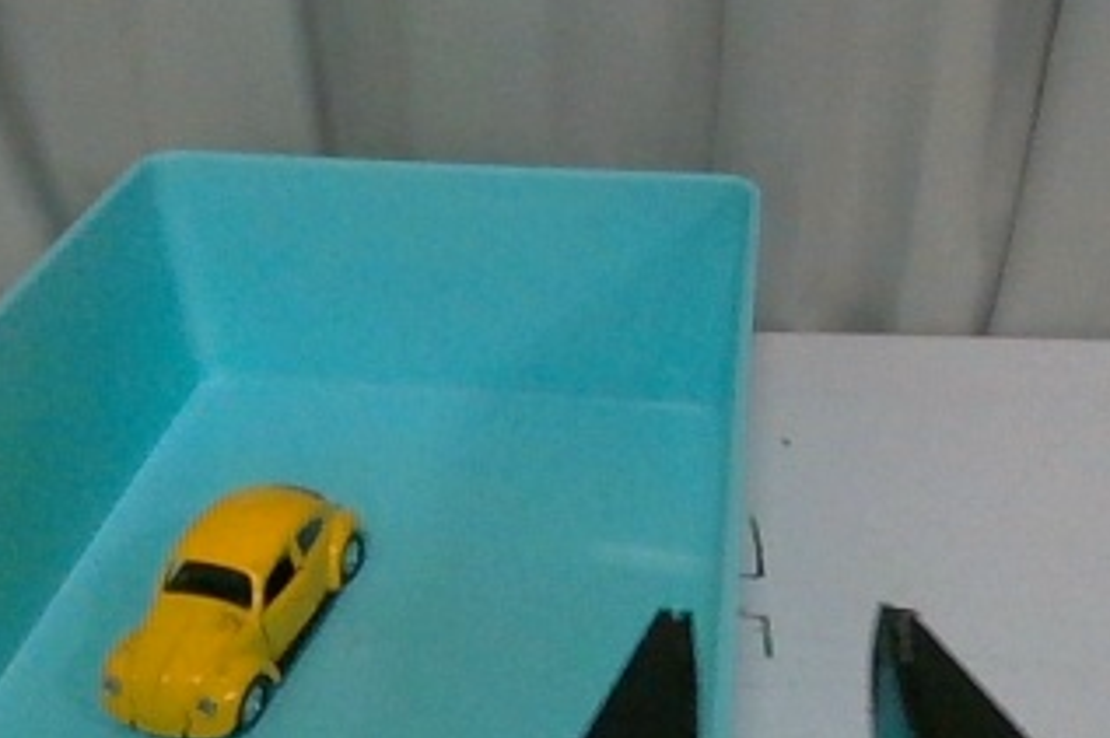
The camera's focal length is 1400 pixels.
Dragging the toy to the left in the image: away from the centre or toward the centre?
away from the centre
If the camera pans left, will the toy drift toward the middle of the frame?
yes
